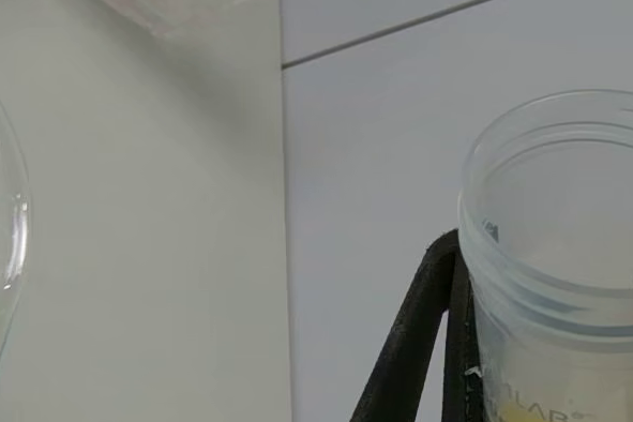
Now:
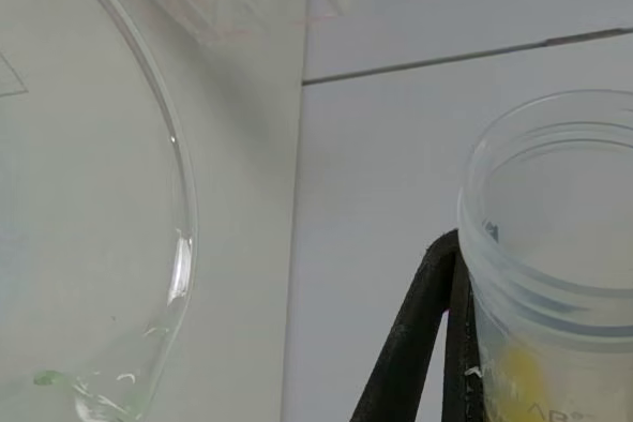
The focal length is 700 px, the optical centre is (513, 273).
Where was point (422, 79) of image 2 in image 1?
[399, 46]
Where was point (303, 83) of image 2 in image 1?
[283, 66]
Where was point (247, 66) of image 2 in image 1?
[216, 56]
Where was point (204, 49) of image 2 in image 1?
[162, 43]
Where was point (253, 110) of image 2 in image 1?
[227, 100]
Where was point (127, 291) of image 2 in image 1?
[96, 294]
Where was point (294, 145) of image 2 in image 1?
[279, 131]
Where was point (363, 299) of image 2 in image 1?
[359, 278]
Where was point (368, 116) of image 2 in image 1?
[349, 91]
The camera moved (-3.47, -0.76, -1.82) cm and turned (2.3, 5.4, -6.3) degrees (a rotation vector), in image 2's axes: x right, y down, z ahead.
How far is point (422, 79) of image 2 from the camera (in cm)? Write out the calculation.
In image 1: (399, 46)
Lens distortion: small
Without the rotation = (399, 46) rotated by (-2.3, -5.4, 6.3) degrees = (356, 58)
Parallax in x = 356 − 422 = -66 px
Pixels from centre = 356 − 513 = -157 px
Depth = (focal length × move right − pixels from centre × move ahead) / parallax = (700 × (-3.47) − (-157) × (-1.82)) / (-66) = (-2429 − 285.74) / (-66) = -2714.74 / (-66) = 41.1 cm
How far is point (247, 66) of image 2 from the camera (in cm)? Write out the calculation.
In image 1: (216, 56)
Lens distortion: small
Without the rotation = (216, 56) rotated by (-2.3, -5.4, 6.3) degrees = (165, 42)
Parallax in x = 165 − 247 = -82 px
Pixels from centre = 165 − 513 = -348 px
Depth = (focal length × move right − pixels from centre × move ahead) / parallax = (700 × (-3.47) − (-348) × (-1.82)) / (-82) = (-2429 − 633.36) / (-82) = -3062.36 / (-82) = 37.3 cm
